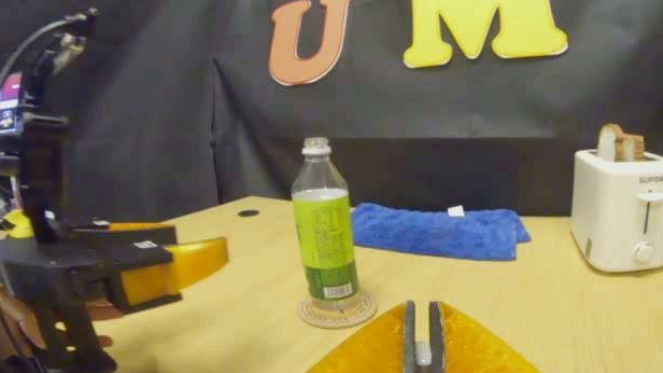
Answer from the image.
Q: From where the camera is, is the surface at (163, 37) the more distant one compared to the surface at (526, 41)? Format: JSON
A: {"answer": true}
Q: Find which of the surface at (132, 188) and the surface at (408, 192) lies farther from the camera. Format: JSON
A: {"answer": "surface at (132, 188)"}
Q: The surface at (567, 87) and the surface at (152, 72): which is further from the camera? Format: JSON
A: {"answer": "surface at (152, 72)"}
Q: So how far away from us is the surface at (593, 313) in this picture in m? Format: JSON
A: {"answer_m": 0.278}
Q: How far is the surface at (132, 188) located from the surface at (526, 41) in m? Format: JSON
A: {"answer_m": 1.264}
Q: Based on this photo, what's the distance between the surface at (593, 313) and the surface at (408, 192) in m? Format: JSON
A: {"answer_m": 0.588}
